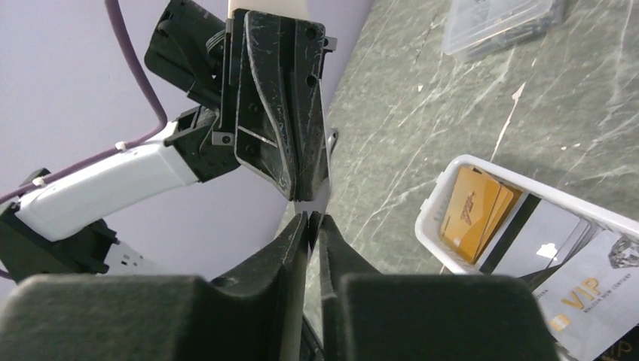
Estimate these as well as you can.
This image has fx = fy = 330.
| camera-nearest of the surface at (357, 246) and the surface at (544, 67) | the surface at (544, 67) |
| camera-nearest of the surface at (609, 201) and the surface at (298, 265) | the surface at (298, 265) |
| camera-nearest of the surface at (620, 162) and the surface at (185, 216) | the surface at (620, 162) |
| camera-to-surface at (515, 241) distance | 29.0 centimeters |
